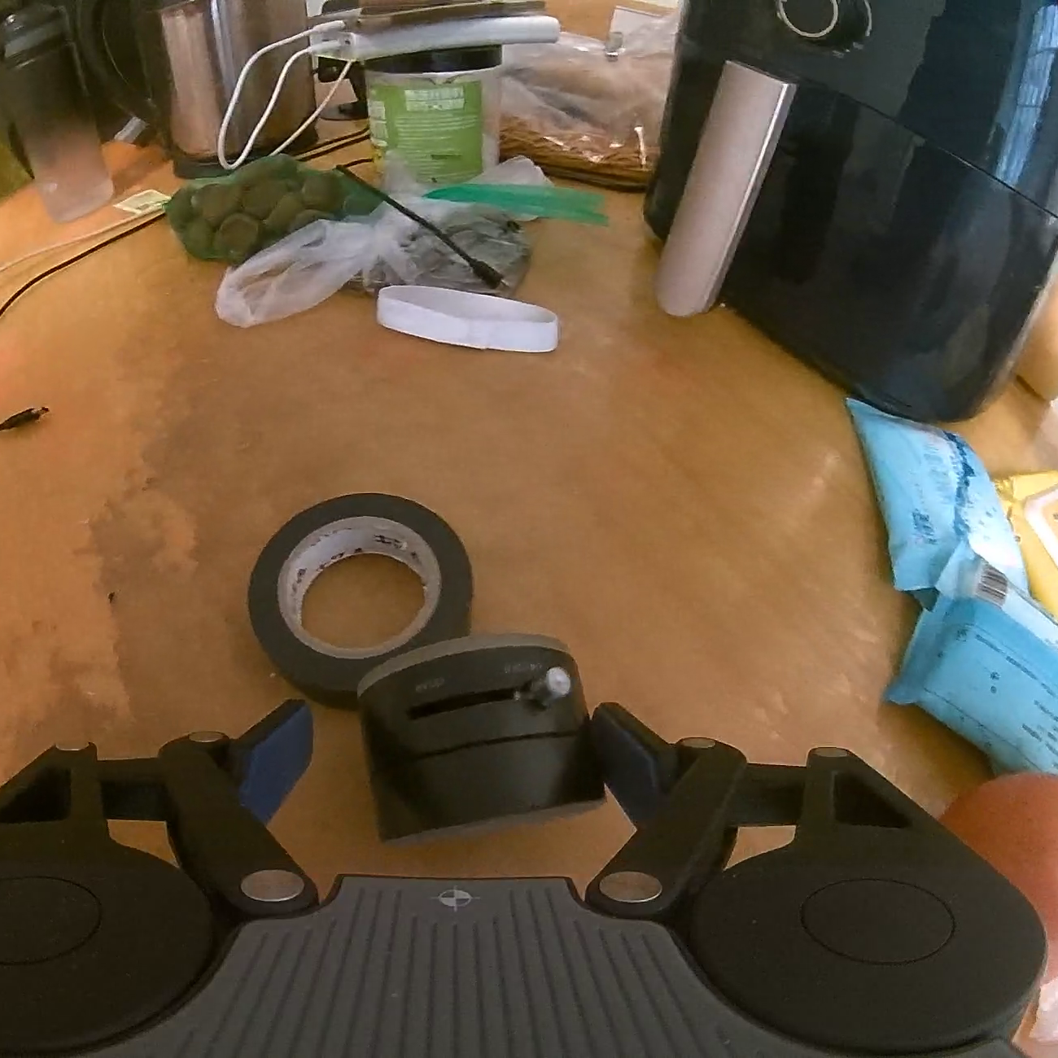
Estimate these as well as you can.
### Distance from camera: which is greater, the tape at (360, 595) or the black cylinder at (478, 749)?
The tape is further away.

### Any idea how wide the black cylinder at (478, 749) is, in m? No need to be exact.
Just about 0.05 meters.

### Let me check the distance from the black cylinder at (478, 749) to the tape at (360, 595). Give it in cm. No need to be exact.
Estimated: 11 centimeters.

